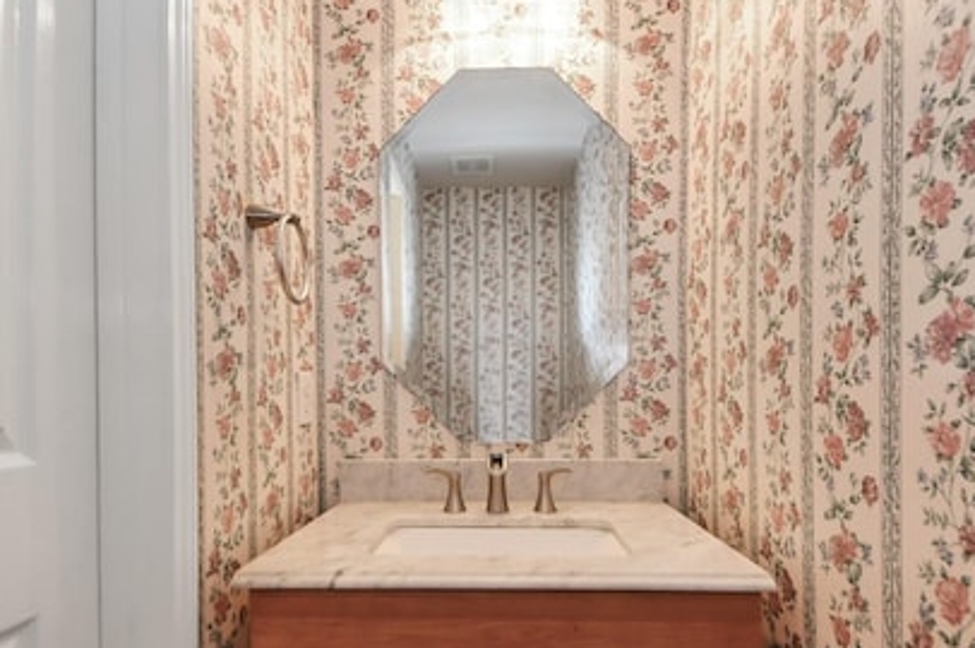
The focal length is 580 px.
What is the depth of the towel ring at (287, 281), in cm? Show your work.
Endpoints: (250, 204), (306, 302)
True size ~ 20.4 cm
Size in the image = sqrt((306 - 250)**2 + (302 - 204)**2) = 113 px
Distance from the camera = focal length * true size / size in the image = 580 * 20.4 / 113 = 104.7 cm
